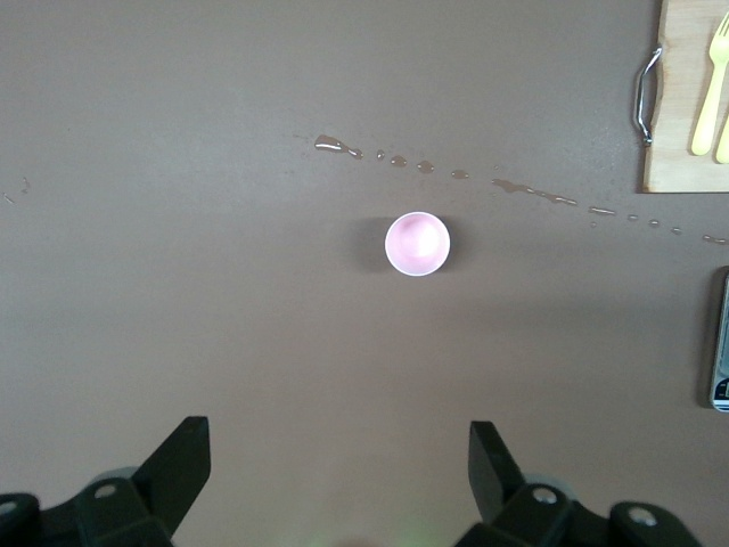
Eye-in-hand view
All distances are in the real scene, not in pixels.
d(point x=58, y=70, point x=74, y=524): 699 mm.
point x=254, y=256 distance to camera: 627 mm.
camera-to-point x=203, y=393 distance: 668 mm.
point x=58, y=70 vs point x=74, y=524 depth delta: 498 mm.
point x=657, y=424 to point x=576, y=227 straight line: 312 mm.
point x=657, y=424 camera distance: 629 mm.
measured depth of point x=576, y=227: 592 mm.
